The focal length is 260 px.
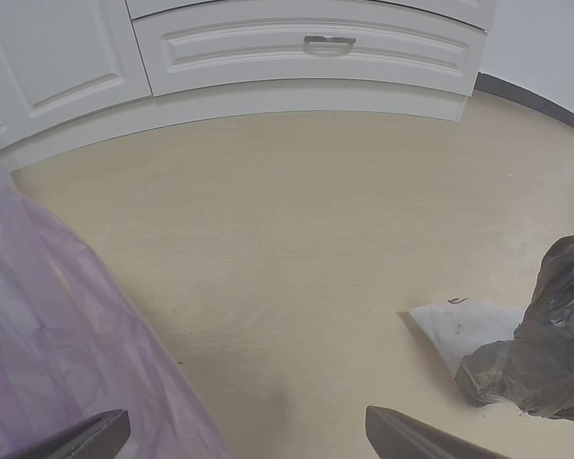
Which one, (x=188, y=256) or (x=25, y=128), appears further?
(x=25, y=128)

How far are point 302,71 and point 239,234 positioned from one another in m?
0.45

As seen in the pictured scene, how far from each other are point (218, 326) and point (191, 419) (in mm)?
92

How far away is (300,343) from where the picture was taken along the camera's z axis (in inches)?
8.73

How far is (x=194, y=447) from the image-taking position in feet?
0.46

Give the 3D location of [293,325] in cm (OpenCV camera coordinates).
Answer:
(0.8, 9.0, 23.5)

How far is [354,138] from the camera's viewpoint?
530 millimetres

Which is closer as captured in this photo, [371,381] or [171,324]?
[371,381]

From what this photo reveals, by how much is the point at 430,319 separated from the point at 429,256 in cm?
11.0

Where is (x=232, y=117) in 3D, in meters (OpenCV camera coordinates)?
(-0.126, -0.280, 0.620)

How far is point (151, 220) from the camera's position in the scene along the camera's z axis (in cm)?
34.4

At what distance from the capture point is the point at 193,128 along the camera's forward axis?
1.929 ft

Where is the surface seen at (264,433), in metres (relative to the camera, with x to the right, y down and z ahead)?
(-0.012, 0.159, 0.163)

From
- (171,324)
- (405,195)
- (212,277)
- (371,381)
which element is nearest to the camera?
(371,381)

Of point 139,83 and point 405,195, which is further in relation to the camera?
point 139,83

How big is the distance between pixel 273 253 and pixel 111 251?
0.22 meters

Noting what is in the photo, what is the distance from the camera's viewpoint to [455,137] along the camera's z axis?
23.47 inches

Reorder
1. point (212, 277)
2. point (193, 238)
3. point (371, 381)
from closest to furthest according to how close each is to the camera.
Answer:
1. point (371, 381)
2. point (212, 277)
3. point (193, 238)

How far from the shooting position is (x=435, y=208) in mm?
376

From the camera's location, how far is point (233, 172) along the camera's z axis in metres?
0.43

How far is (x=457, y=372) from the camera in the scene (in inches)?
7.35

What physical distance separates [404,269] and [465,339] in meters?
0.12

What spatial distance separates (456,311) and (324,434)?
15.3 cm
